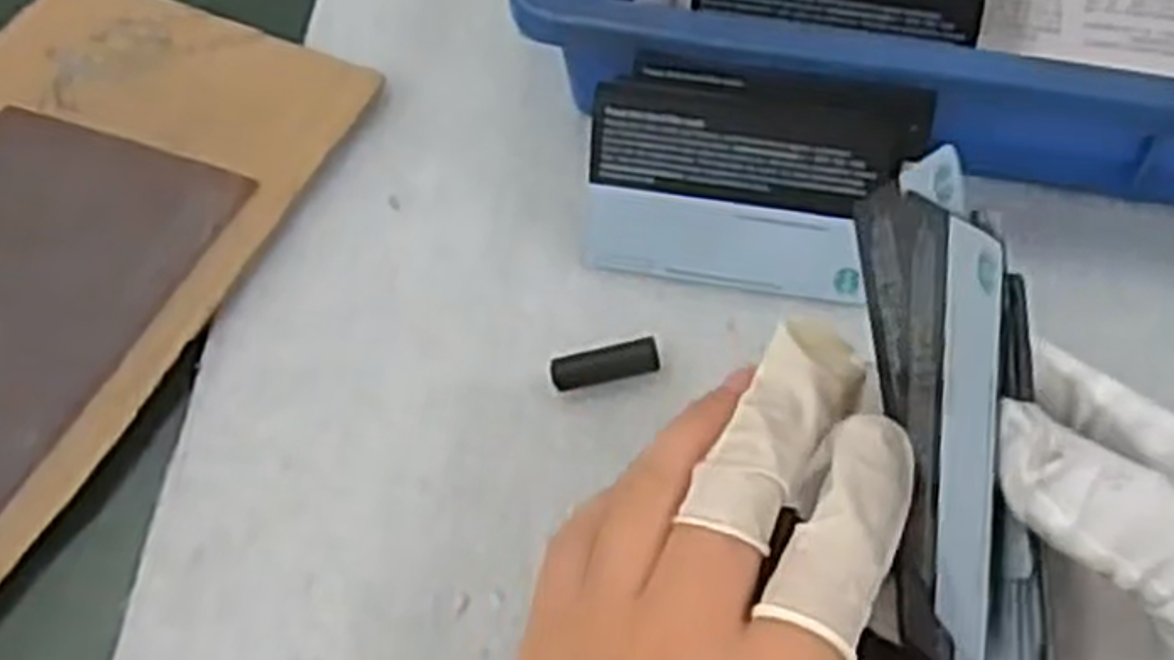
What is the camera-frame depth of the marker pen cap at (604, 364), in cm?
36.2
